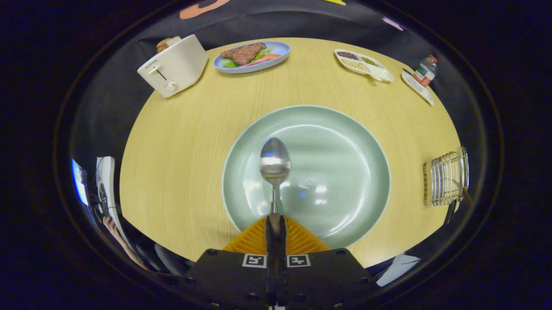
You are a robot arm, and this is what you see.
<question>Is the spot at (186,229) less than 70 mm out from the lens? (Y/N)</question>
<answer>N</answer>
<question>What distance separates the spot at (176,103) from the camera?</question>
<answer>239 mm</answer>
<question>Which is nearer to the camera, would you say: the spot at (352,69) or the spot at (246,227)?</question>
<answer>The spot at (246,227)</answer>
<question>distance camera the spot at (290,126)</question>
<answer>187 mm</answer>
<question>Give me the range from the camera to the spot at (342,184).</question>
<answer>161 mm</answer>
<question>Can you tell how far the spot at (171,123) is from the camera?</question>
<answer>219 mm</answer>
<question>What is the true 3D distance from the spot at (246,227) to the spot at (171,123)?</question>
<answer>271 mm</answer>
